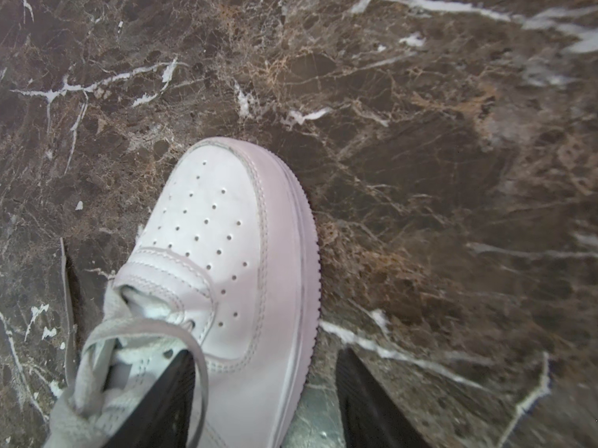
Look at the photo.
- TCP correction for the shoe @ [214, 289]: Left: 19 mm / up: 11 mm.
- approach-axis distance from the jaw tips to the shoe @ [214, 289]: 23 mm.
